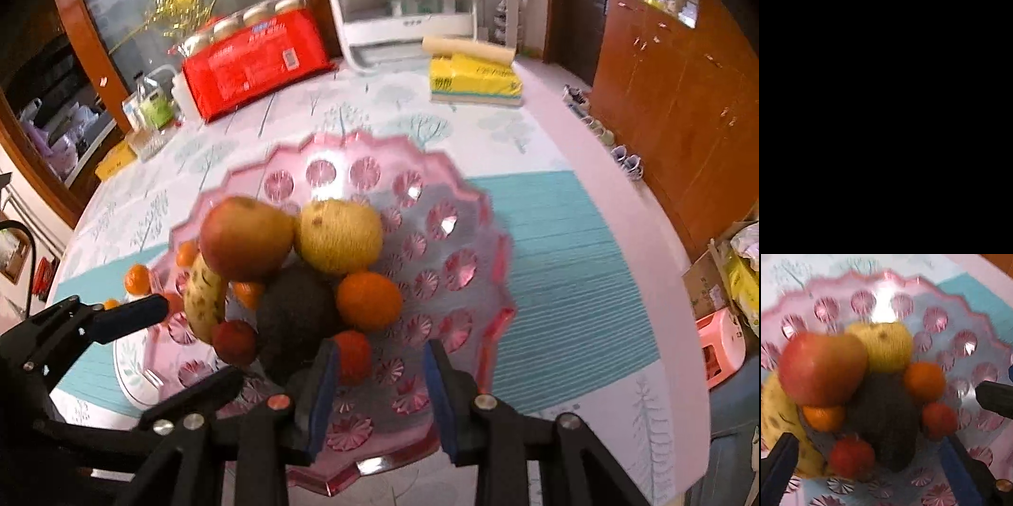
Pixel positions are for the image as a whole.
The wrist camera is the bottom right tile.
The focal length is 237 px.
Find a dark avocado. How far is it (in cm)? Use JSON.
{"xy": [887, 420], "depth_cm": 18.0}
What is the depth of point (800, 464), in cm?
16.1
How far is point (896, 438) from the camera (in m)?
0.177
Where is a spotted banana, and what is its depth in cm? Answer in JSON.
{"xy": [779, 420], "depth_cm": 17.1}
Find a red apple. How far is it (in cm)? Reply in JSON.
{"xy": [821, 370], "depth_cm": 15.7}
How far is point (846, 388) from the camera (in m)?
0.170
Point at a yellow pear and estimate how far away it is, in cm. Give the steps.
Position in the image: (887, 346)
Opposite edges: (878, 323), (880, 372)
Span in pixels = √((880 - 878)² + (372 - 323)²) = 49 px
Physical span ≈ 4.2 cm
Distance = focal length · physical span / span in pixels = 237 · 4.2 / 49 = 20.3 cm
